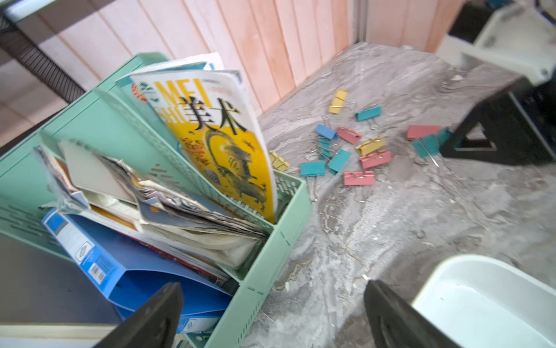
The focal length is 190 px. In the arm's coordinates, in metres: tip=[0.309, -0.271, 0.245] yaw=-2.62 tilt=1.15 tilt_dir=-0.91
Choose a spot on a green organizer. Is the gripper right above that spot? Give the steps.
Green organizer: at (99, 120)
Spot straight below the gripper: (325, 320)
Gap right in the image ~ -0.258 m
Gap up in the image ~ 0.217 m
Image right, in the arm's axes = (cos(yaw), sin(yaw)) = (cos(-2.62), sin(-2.62)) = (-0.867, -0.498)
Image up, in the arm's axes = (-sin(yaw), cos(yaw)) = (0.498, -0.867)
Move = gap right * image right + gap up * image up = -0.258 * (-0.867, -0.498) + 0.217 * (0.498, -0.867) = (0.332, -0.060) m
Target = tip + move = (0.309, -0.271) + (0.332, -0.060) = (0.641, -0.331) m
Distance to move = sqrt(0.332**2 + (-0.060)**2) = 0.337 m
Lined up (within 0.02 m)? 0.337 >= 0.02, so no
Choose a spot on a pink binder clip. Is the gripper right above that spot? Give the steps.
Pink binder clip: at (381, 157)
Spot straight below the gripper: (325, 320)
Gap right in the image ~ 0.143 m
Gap up in the image ~ 0.229 m
Image right, in the arm's axes = (cos(yaw), sin(yaw)) = (cos(-2.62), sin(-2.62)) = (-0.867, -0.498)
Image up, in the arm's axes = (-sin(yaw), cos(yaw)) = (0.498, -0.867)
Move = gap right * image right + gap up * image up = 0.143 * (-0.867, -0.498) + 0.229 * (0.498, -0.867) = (-0.010, -0.270) m
Target = tip + move = (0.309, -0.271) + (-0.010, -0.270) = (0.299, -0.541) m
Distance to move = sqrt((-0.010)**2 + (-0.270)**2) = 0.270 m
Lined up (within 0.02 m)? 0.270 >= 0.02, so no
